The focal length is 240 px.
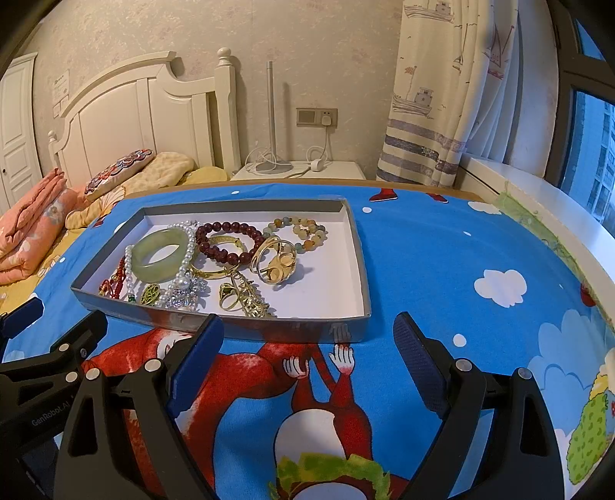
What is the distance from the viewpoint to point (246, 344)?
161 millimetres

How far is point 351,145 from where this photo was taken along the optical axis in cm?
97.2

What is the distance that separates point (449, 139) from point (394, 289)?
464 mm

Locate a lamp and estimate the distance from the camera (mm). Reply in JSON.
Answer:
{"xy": [271, 115], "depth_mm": 828}

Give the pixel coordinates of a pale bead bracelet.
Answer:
(303,230)

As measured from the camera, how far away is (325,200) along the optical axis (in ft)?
0.91

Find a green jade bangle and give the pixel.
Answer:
[159,255]

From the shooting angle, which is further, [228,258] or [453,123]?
[453,123]

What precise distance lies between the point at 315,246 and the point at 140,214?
0.26 metres

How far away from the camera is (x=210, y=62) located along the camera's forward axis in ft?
2.35

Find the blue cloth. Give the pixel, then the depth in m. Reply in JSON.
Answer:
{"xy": [441, 269], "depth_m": 0.223}

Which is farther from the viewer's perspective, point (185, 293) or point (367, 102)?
point (367, 102)

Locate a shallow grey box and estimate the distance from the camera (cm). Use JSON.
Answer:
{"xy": [268, 330], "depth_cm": 15.1}

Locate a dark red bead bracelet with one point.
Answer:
(227, 240)

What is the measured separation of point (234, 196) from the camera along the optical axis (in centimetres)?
34.3

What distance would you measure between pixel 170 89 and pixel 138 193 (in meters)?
0.74

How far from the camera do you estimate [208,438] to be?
102mm

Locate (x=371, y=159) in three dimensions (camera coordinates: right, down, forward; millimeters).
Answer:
(284, -437, 1004)

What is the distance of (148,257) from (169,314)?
0.13 meters

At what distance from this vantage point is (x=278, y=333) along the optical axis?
0.502 feet

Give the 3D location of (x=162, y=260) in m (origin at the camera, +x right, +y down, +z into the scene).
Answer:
(-0.144, 0.006, 0.201)

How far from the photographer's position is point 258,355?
0.15 metres

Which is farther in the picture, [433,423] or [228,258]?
[228,258]
